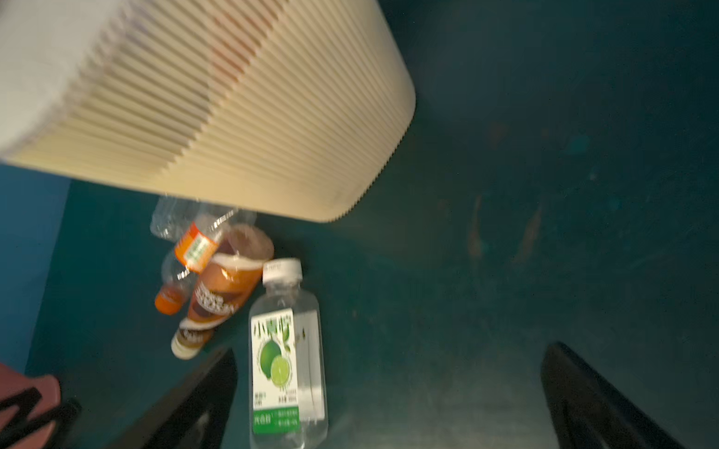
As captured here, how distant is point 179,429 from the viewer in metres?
0.08

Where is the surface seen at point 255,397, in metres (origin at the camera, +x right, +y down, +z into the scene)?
(-0.094, 0.146, 0.317)

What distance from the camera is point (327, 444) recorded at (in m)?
0.32

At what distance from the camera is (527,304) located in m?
0.26

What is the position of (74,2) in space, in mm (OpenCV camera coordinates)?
(-98, -72, 106)

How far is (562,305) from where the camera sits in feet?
0.80

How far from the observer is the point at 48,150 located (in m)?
0.14

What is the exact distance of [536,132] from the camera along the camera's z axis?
26.8cm

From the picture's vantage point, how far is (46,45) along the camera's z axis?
0.360ft

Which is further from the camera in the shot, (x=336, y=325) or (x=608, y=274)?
(x=336, y=325)

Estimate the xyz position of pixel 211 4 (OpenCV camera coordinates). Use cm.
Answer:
(-6.5, -9.2, 13.3)

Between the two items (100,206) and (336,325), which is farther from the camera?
(100,206)

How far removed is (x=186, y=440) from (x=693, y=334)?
29.4 centimetres

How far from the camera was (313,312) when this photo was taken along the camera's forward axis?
1.100 feet

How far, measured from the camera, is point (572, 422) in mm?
85

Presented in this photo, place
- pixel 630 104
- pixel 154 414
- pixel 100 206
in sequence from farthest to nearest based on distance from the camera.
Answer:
pixel 100 206 → pixel 630 104 → pixel 154 414

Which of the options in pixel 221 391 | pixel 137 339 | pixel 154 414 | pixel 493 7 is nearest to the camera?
pixel 154 414

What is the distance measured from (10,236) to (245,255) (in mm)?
586

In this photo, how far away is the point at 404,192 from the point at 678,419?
0.25 meters

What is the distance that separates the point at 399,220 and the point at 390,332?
10.1 centimetres

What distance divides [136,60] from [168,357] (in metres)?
0.41

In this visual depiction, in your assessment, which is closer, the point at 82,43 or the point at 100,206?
the point at 82,43

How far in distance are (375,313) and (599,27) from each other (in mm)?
326
